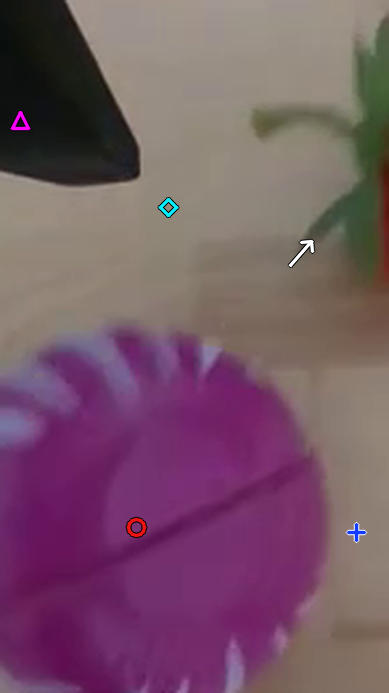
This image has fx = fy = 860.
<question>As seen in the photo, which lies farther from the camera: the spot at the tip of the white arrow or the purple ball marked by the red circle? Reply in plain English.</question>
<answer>Looks like the spot at the tip of the white arrow.</answer>
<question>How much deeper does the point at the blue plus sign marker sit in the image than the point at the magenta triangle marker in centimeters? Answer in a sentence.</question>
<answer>The gap is 4.9 cm.</answer>
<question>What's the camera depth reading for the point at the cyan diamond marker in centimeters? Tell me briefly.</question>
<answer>Close to 17.0 cm.</answer>
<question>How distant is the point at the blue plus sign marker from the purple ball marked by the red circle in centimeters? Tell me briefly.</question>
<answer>Approximately 5.3 cm.</answer>
